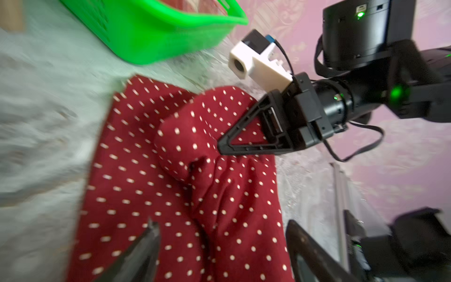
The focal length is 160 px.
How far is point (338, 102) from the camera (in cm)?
17.0
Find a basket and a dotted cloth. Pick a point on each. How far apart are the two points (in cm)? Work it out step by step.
Basket: pixel (148, 32), depth ≈ 18.0 cm
Dotted cloth: pixel (162, 174), depth ≈ 16.5 cm
Gap across the image ≈ 14.9 cm
Depth gap = 18.0 − 16.5 = 1.5 cm
Distance = √(gap across the image² + depth gap²) = √(14.9² + 1.5²) = 15.0 cm
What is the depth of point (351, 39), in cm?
15.9
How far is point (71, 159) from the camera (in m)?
0.128
